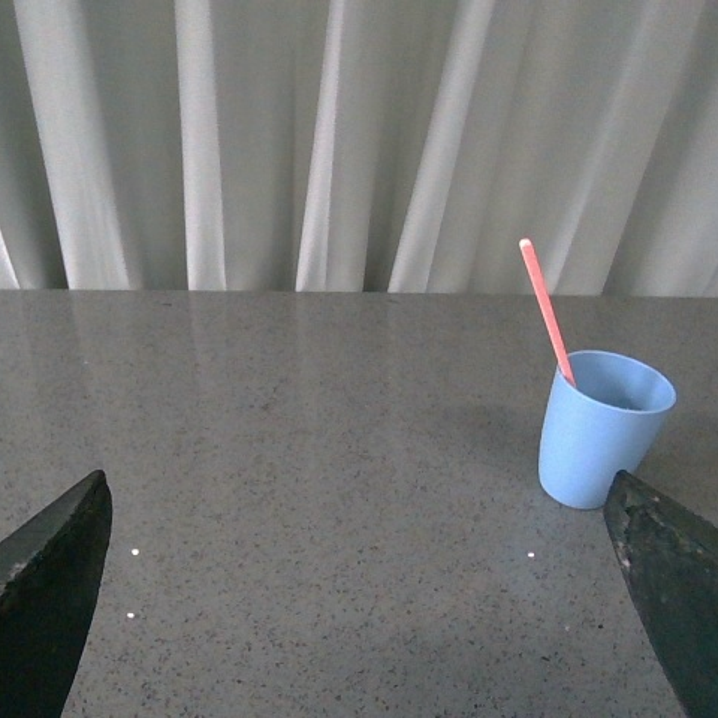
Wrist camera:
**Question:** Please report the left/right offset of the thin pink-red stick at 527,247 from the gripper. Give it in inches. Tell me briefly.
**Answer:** Maybe 5.0 in right.

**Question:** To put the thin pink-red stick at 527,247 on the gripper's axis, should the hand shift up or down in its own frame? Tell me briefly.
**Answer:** It's down in the gripper's frame.

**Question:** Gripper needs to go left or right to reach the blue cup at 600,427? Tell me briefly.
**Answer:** I'm going with right.

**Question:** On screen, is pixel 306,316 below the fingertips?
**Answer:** No.

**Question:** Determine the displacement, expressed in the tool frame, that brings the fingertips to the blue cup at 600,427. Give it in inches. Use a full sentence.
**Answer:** The gripper should go 7.6 in right, 6.3 in down and 9.5 in forward.

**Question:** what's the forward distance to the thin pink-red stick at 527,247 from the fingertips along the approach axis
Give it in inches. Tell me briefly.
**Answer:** I'd say 10.2 in.

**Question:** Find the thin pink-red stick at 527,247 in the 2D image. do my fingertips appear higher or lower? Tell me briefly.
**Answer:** The fingertips are lower in the 2D image.

